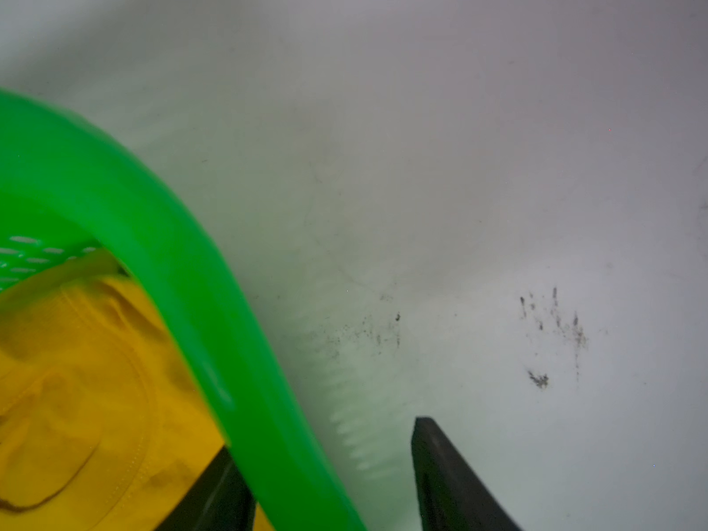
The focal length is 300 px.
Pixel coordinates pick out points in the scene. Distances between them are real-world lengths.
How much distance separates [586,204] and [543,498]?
0.489 feet

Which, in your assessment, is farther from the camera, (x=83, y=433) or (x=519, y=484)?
(x=519, y=484)

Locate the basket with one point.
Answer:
(181, 258)

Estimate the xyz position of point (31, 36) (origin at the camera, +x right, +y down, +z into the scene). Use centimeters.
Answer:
(-15.0, -9.9, 12.6)

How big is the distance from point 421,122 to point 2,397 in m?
0.210

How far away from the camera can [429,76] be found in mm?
143

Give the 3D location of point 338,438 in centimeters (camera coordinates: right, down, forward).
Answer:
(-0.9, 8.6, 16.0)

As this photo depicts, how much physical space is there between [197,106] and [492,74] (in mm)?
141

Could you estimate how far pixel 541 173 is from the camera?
0.153m

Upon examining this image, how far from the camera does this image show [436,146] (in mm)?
147

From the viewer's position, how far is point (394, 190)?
148mm

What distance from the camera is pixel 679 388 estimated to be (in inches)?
6.74

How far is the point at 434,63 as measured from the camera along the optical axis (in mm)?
143

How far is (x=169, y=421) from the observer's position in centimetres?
11.6

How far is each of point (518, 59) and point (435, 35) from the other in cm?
4.1

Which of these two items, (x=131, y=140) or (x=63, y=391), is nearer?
(x=63, y=391)

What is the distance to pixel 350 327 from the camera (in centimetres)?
15.3

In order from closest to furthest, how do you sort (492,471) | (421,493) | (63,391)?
1. (421,493)
2. (63,391)
3. (492,471)
